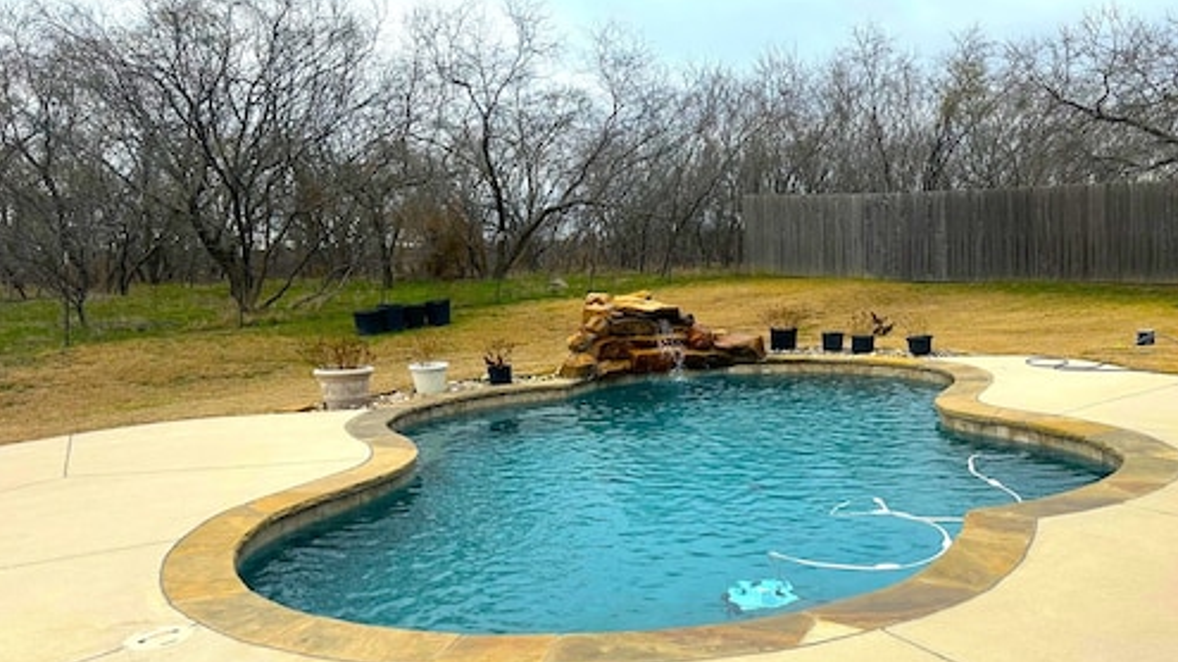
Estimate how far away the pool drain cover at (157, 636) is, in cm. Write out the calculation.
Edge pixels: (123, 646), (191, 630)
Real size ≈ 25.0 cm
Apparent size = √((191 - 123)² + (646 - 630)²) = 70 px
Focal length ≈ 950 px
Depth = focal length × real size / apparent size = 950 × 25.0 / 70 = 339.3 cm
